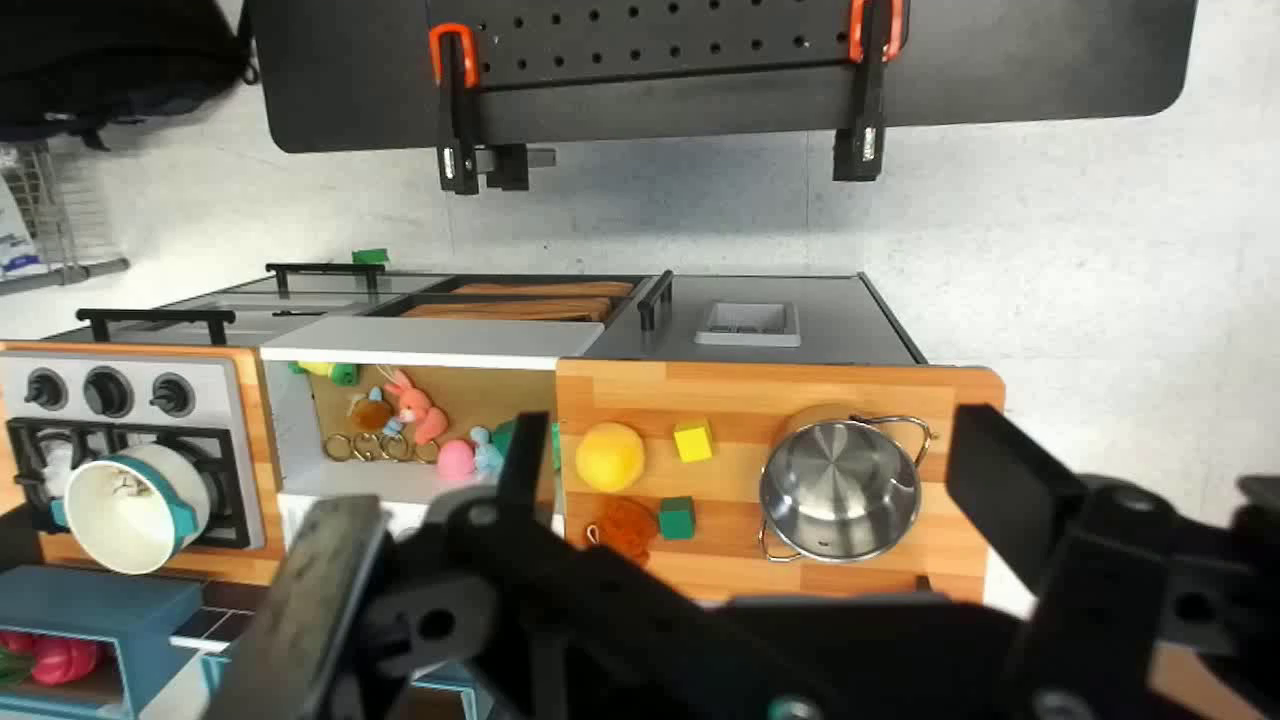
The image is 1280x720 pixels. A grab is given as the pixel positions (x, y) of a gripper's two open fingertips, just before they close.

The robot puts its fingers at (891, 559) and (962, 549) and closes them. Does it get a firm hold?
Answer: No

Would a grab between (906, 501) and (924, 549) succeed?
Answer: No

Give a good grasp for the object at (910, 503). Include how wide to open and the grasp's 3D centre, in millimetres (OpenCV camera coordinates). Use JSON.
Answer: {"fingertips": [[877, 490], [939, 499]], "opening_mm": 51, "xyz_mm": [231, 116, 629]}

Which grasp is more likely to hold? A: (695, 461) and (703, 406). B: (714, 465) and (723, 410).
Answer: A

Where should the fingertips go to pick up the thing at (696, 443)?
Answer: [[690, 400], [707, 466]]

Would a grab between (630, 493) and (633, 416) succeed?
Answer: Yes

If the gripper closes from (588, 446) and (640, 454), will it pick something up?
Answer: No

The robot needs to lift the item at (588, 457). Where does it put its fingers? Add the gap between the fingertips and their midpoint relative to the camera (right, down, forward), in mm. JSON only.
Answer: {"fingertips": [[575, 429], [652, 476]], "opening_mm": 83, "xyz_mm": [-22, 86, 679]}

